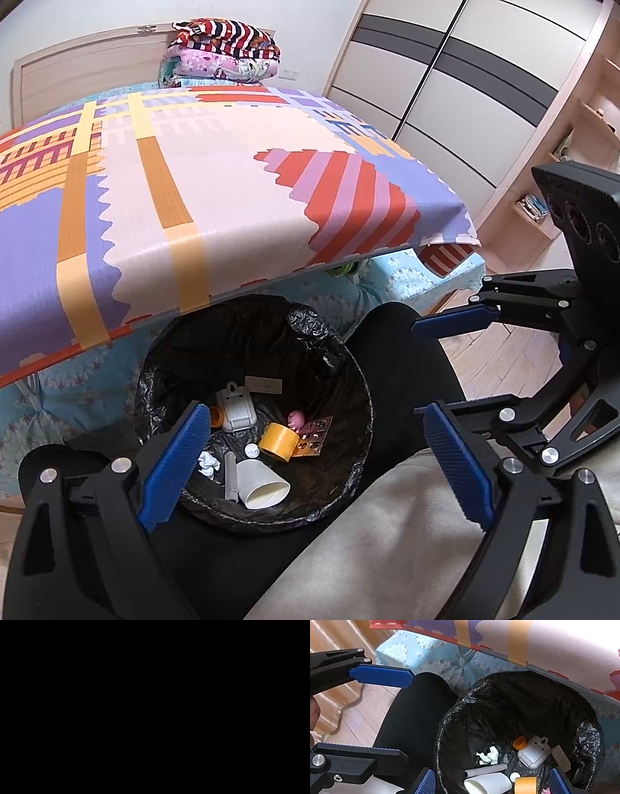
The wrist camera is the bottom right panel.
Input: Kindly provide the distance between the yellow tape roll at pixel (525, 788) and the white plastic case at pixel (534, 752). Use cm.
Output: 7.8 cm
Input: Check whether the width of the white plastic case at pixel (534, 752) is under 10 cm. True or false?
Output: True
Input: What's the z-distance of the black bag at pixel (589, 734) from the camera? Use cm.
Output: 24.4 cm
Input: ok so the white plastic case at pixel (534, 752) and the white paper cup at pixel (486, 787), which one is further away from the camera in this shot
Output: The white plastic case
